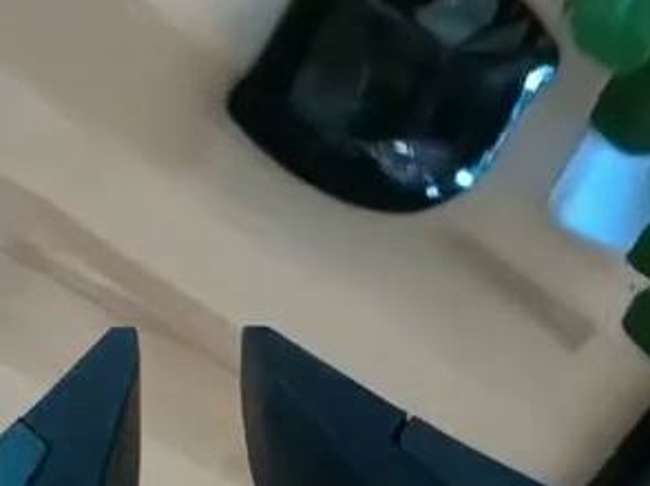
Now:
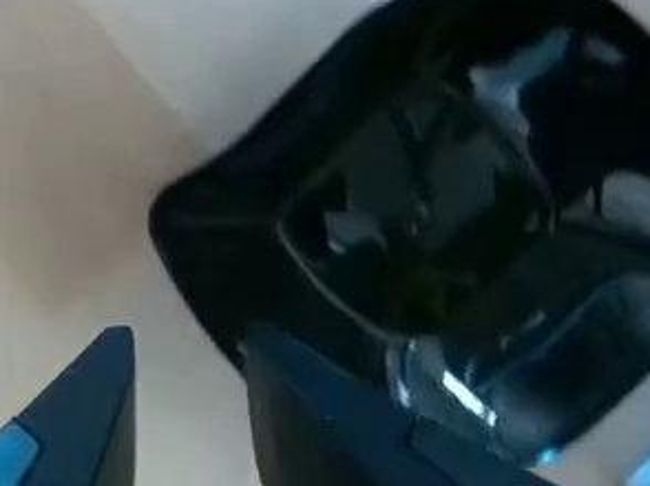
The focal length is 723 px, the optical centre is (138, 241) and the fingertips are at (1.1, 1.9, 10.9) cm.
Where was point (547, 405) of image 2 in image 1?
[439, 140]
